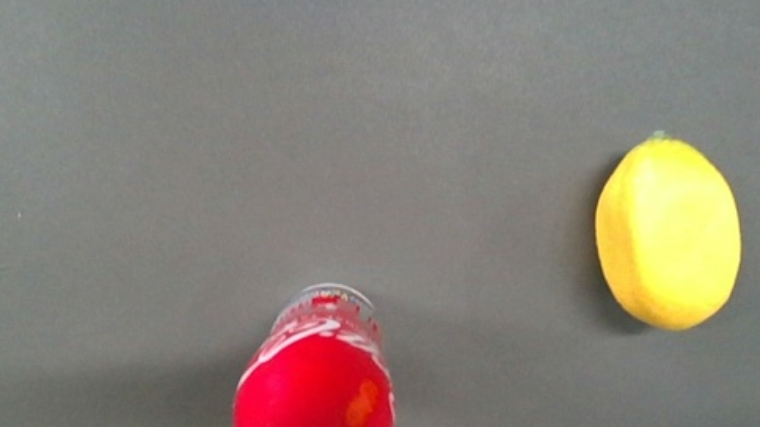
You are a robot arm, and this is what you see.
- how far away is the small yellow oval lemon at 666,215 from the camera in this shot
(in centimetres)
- About 25.1 centimetres.
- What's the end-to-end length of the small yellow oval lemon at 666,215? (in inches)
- About 3.3 inches.
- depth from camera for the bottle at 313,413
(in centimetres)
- About 14.9 centimetres.
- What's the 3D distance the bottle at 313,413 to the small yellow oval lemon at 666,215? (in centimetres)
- About 18.5 centimetres.
